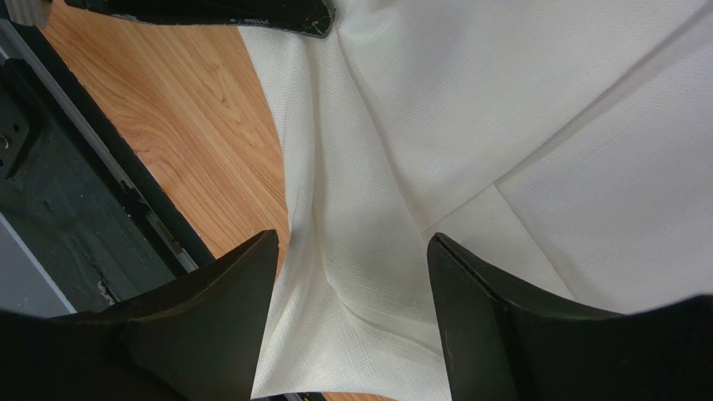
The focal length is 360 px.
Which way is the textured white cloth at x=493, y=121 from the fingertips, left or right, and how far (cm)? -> Right 6.2cm.
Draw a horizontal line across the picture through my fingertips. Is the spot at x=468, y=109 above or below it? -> Above.
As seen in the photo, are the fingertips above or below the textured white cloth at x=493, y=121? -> Below.
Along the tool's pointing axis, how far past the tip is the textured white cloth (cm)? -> 4.4cm.
